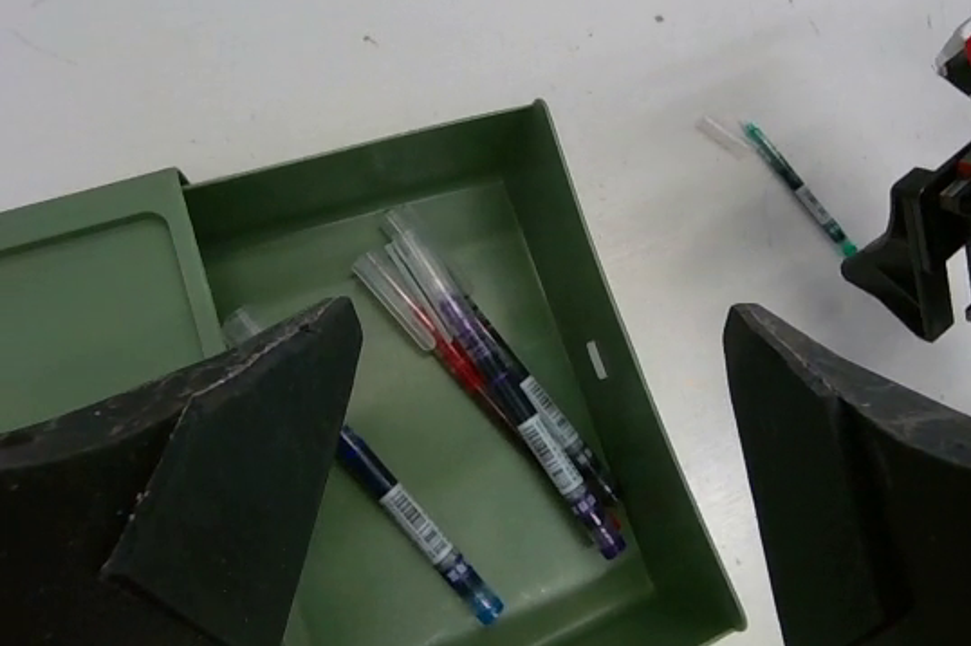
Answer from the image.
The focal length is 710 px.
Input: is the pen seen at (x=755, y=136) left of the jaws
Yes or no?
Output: no
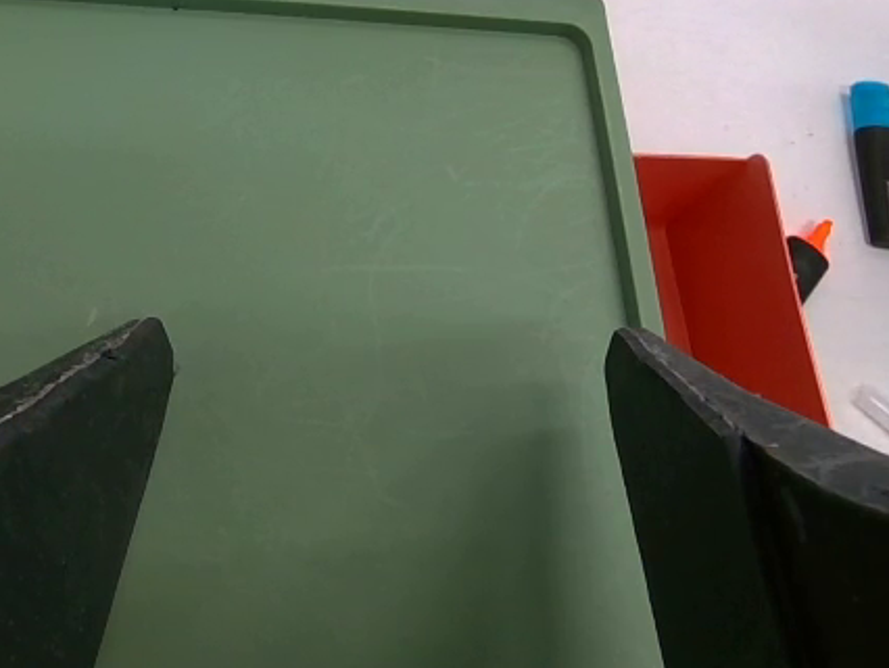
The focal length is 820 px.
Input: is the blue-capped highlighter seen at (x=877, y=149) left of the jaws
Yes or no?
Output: no
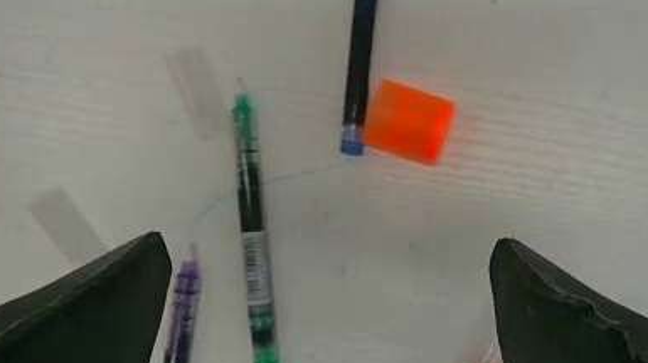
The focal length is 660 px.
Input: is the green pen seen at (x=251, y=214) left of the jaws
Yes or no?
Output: yes
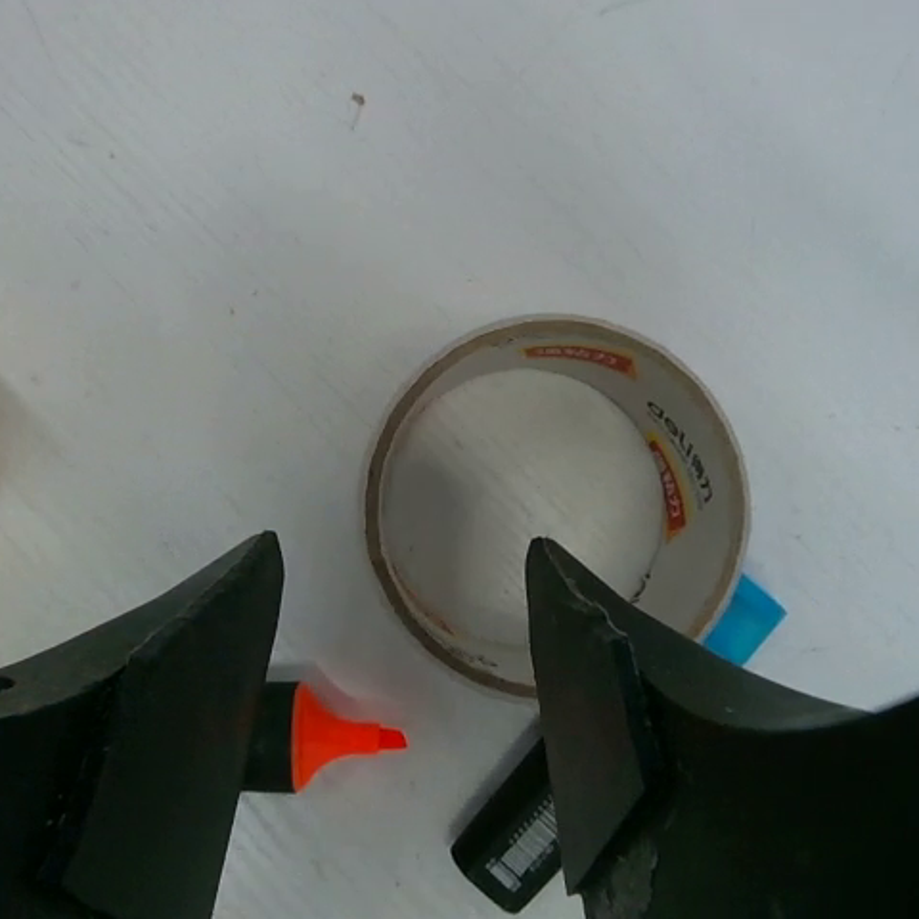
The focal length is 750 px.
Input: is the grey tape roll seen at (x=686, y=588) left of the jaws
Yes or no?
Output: no
